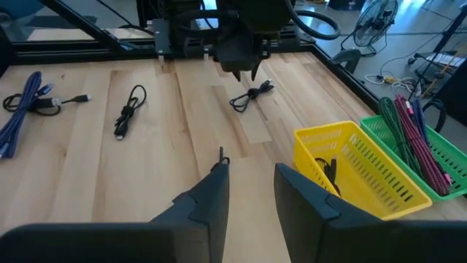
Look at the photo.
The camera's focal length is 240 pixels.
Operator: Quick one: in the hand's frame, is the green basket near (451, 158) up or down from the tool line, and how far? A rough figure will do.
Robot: 11 centimeters down
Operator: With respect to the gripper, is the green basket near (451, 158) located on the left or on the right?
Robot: right
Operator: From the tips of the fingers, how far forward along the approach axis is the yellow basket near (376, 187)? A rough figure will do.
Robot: 19 centimeters
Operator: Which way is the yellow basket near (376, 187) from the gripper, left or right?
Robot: right
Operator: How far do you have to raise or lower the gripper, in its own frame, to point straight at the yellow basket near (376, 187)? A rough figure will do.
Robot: 14 centimeters down
